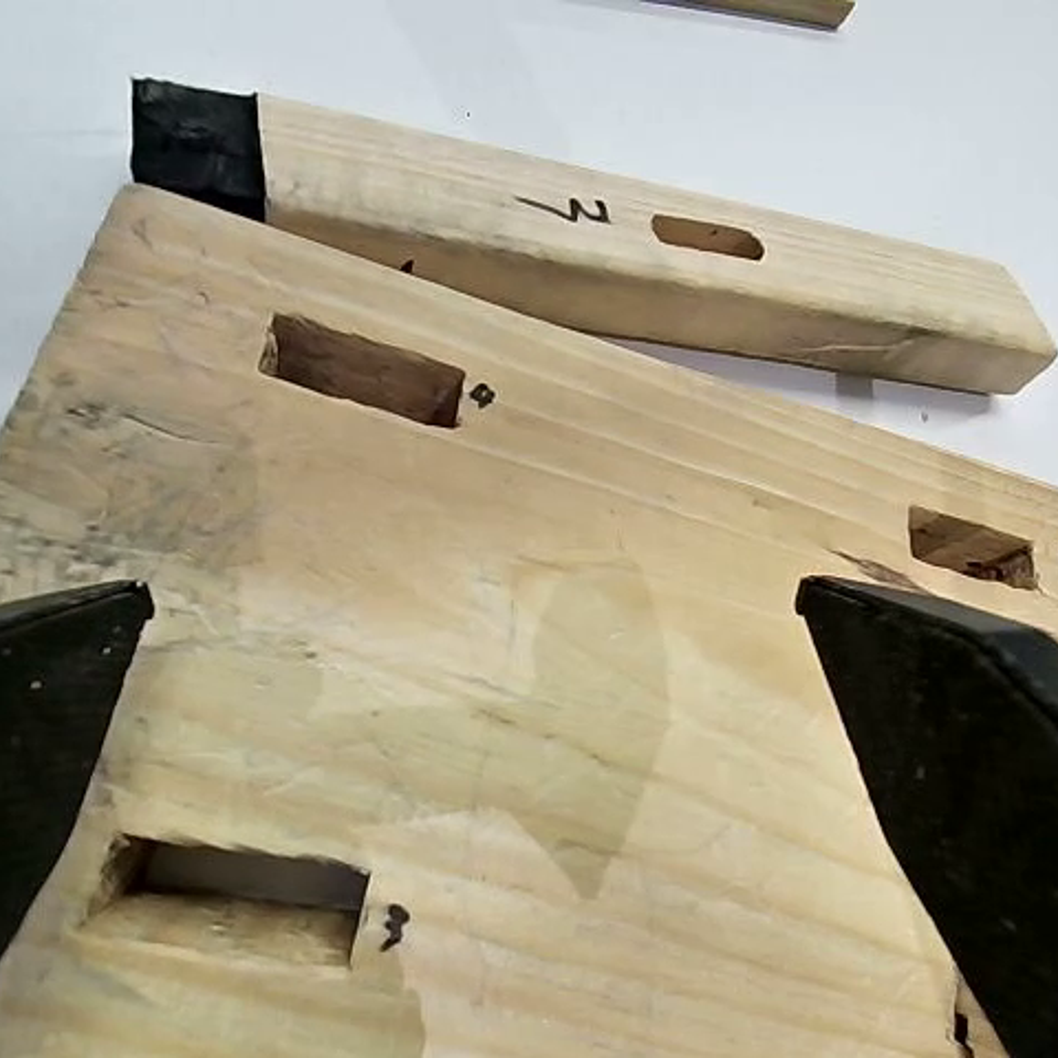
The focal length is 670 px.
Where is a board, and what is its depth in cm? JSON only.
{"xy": [563, 243], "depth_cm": 15.6}
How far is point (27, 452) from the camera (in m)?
0.112
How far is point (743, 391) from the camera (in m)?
0.152
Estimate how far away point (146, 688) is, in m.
0.102
